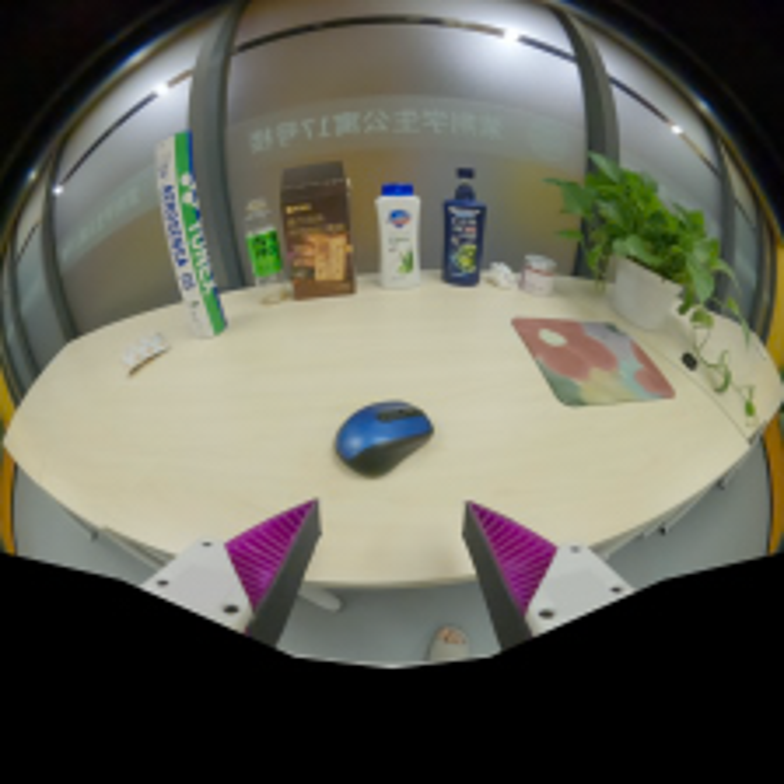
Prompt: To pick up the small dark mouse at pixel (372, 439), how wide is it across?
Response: Somewhere near 7.6 cm.

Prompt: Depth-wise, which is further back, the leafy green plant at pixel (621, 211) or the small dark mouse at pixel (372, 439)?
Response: The more distant is the leafy green plant.

